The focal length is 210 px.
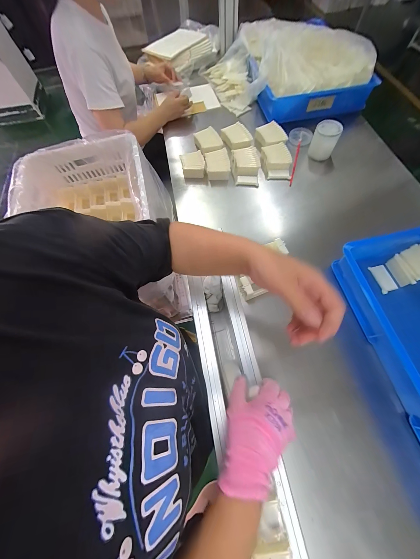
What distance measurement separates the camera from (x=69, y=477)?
154 mm

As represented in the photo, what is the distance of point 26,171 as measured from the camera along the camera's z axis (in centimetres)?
68.2

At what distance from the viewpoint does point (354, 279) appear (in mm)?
519

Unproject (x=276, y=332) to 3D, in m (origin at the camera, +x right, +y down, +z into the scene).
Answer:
(0.222, 0.178, 0.694)

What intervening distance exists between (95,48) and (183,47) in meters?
0.643

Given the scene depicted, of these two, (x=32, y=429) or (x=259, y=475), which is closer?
(x=32, y=429)

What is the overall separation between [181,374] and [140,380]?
0.060m

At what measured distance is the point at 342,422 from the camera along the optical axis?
45.4cm

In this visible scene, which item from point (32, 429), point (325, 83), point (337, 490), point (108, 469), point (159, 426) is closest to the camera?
point (32, 429)

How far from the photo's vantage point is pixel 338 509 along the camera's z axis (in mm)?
398

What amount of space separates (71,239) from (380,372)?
2.144 ft

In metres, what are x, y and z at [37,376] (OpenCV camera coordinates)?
(-0.129, 0.073, 0.155)

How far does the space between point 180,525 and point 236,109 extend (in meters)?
1.217

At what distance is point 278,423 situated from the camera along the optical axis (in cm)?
26.9

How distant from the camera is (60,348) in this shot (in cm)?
16.7

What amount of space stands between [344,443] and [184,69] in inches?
63.17

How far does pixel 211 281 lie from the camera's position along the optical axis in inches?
17.58

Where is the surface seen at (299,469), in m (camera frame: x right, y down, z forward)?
(0.190, 0.405, 0.441)

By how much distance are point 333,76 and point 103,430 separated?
1.198m

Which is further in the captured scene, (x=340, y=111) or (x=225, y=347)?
(x=340, y=111)

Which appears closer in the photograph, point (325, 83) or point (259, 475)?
point (259, 475)

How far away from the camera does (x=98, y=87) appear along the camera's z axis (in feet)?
2.317

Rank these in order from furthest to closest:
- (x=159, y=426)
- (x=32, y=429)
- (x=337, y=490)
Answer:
(x=337, y=490), (x=159, y=426), (x=32, y=429)
